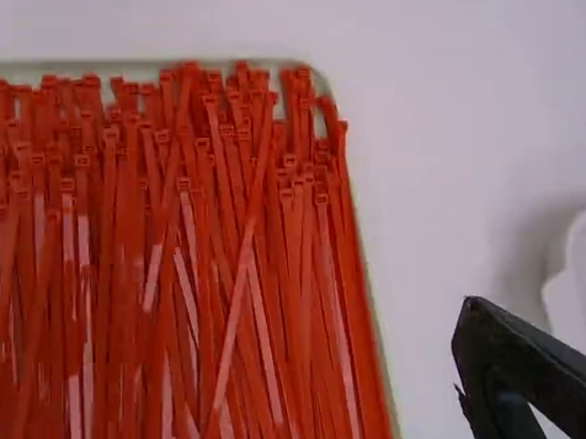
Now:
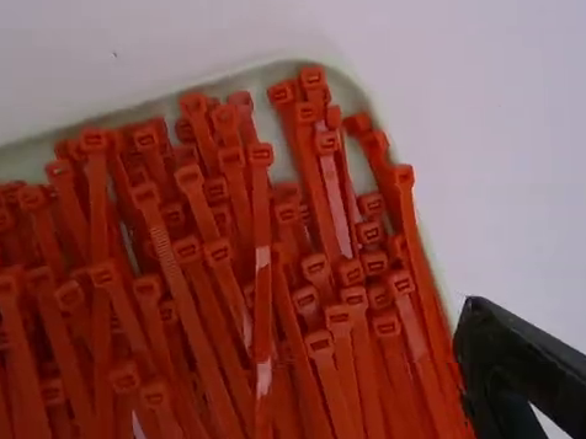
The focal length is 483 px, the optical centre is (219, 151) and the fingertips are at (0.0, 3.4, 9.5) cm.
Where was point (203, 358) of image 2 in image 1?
[224, 189]
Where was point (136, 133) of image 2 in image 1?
[208, 72]
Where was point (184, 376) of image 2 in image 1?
[212, 196]
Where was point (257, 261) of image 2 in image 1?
[261, 148]
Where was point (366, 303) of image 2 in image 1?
[313, 184]
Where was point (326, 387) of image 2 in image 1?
[285, 219]
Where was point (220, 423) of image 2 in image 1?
[227, 225]
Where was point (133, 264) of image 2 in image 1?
[197, 131]
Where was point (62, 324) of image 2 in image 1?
[153, 151]
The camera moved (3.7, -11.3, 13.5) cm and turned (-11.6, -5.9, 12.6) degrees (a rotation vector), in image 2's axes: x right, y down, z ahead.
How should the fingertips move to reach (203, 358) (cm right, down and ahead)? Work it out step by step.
Match in image 1: (224, 189)
Lens distortion: small
Without the rotation = (224, 189) rotated by (11.6, 5.9, -12.6) degrees = (271, 84)
Parallax in y = 84 - 358 = -274 px
Pixels from centre = 84 - 151 = -67 px
Depth = (focal length * move down - pixels from centre * move ahead) / parallax = (483 * (-11.3) - (-67) * 13.5) / (-274) = (-5457.9 - (-904.5)) / (-274) = -4553.4 / (-274) = 16.6 cm
Right of the camera = (x - centre x) * depth / focal length = (203 - 219) * 16.6 / 483 = -0.5 cm
Down from the camera = (y - centre y) * depth / focal length = (358 - 151) * 16.6 / 483 = 7.1 cm
Offset = (right, down, depth) - fingertips = (-0.5, 7.1, 16.6) - (0.0, 3.4, 9.5) = (-0.5, 3.7, 7.1) cm
Between the fingers? no
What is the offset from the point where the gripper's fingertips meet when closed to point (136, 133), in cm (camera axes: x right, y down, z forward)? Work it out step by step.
Match in image 1: (208, 72)
Lens distortion: small
Without the rotation = (208, 72) rotated by (11.6, 5.9, -12.6) degrees = (229, -34)
Parallax in y = -34 - 133 = -167 px
Pixels from centre = -34 - 151 = -185 px
Depth = (focal length * move down - pixels from centre * move ahead) / parallax = (483 * (-11.3) - (-185) * 13.5) / (-167) = (-5457.9 - (-2497.5)) / (-167) = -2960.4 / (-167) = 17.7 cm
Right of the camera = (x - centre x) * depth / focal length = (136 - 219) * 17.7 / 483 = -3.0 cm
Down from the camera = (y - centre y) * depth / focal length = (133 - 151) * 17.7 / 483 = -0.7 cm
Offset = (right, down, depth) - fingertips = (-3.0, -0.7, 17.7) - (0.0, 3.4, 9.5) = (-3.0, -4.1, 8.2) cm
Between the fingers? no
